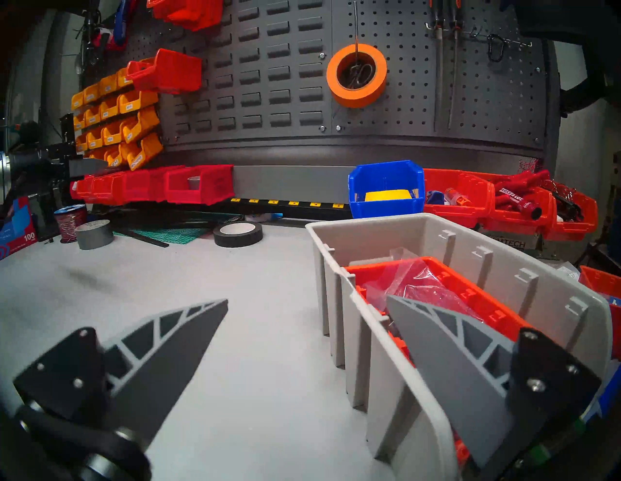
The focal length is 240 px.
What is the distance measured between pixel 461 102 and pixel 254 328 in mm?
547

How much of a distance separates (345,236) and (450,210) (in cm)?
18.9

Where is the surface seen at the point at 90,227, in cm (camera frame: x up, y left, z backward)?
(2.8, 54.4, -51.7)

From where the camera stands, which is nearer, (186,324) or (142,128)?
(186,324)

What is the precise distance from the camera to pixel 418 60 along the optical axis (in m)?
0.410

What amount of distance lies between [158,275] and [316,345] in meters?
0.307

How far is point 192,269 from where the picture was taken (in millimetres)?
410

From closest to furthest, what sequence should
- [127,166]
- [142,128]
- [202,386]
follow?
[202,386] → [142,128] → [127,166]

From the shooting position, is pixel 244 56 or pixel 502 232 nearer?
pixel 502 232

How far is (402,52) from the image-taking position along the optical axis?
413 mm

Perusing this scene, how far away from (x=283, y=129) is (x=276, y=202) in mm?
225

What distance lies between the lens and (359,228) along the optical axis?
0.831ft

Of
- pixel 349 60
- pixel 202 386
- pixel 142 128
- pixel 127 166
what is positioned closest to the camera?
pixel 202 386

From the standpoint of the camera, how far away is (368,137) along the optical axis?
497 millimetres

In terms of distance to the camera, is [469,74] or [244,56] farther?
[244,56]

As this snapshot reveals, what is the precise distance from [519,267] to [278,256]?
371 millimetres

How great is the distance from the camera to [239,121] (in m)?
0.559

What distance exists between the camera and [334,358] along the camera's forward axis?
8.83 inches

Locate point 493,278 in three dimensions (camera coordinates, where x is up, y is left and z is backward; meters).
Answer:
(-0.035, -0.164, -0.188)

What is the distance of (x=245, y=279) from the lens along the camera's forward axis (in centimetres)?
37.7

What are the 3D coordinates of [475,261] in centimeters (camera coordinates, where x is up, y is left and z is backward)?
(-2.1, -15.5, -20.1)

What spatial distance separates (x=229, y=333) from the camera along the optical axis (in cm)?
26.5

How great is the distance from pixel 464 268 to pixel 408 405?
16.6 centimetres
